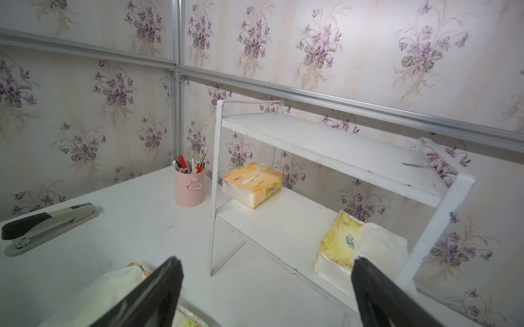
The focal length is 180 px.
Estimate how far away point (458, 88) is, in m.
0.39
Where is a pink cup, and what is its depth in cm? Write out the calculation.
Location: (190, 190)
Edge pixels: (189, 173), (189, 206)
Size in the image = 206 - 173 = 33 px
Actual size ~ 11.1 cm
Depth = focal length * actual size / size in the image = 180 * 11.1 / 33 = 60.5 cm
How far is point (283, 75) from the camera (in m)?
0.56
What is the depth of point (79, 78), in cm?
52.2
